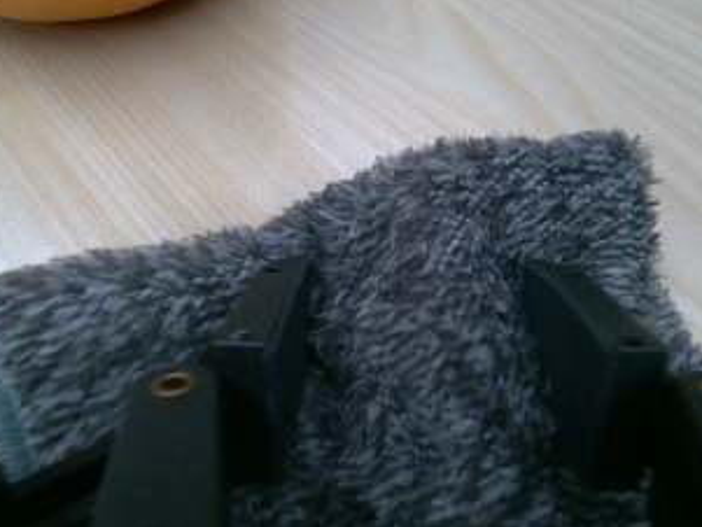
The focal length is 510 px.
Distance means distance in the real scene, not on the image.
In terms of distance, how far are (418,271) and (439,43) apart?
3.81 inches

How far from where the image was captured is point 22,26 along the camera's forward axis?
0.157 meters

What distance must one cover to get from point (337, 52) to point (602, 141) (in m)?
0.082

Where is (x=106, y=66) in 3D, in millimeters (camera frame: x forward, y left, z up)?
(150, 72, 58)

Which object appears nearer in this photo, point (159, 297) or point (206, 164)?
point (159, 297)

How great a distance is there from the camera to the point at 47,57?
15.1 centimetres

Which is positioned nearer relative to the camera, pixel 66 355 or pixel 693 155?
pixel 66 355

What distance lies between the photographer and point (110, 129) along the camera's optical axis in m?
0.139

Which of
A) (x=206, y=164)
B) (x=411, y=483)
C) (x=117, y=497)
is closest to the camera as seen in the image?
(x=117, y=497)

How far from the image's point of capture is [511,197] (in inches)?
3.95

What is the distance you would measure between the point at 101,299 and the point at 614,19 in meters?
0.174

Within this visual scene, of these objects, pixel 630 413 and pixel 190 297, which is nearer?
pixel 630 413

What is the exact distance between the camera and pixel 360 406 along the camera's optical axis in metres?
0.086

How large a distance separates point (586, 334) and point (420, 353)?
0.089 ft

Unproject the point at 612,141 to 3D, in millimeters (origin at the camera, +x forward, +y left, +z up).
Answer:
(115, -60, 28)

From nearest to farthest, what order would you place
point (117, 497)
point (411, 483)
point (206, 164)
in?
point (117, 497), point (411, 483), point (206, 164)

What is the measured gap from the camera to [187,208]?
5.05 inches

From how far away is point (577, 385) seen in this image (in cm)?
7.6

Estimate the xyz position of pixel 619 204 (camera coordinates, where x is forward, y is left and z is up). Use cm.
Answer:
(10.5, -5.7, 1.3)

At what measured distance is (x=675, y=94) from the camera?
150mm

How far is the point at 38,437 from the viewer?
0.270 feet

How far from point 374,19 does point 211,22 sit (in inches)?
2.03
